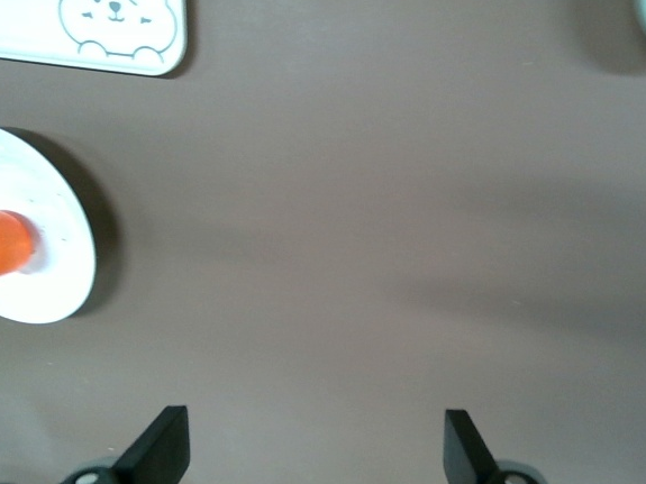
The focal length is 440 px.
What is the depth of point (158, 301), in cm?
49.8
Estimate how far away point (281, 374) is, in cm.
50.2
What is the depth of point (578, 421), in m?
0.45
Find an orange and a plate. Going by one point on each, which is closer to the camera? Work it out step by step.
Orange: at (5, 245), depth ≈ 45.1 cm
Plate: at (60, 275), depth ≈ 50.1 cm
Compare the depths: 45.1 < 50.1
Answer: orange
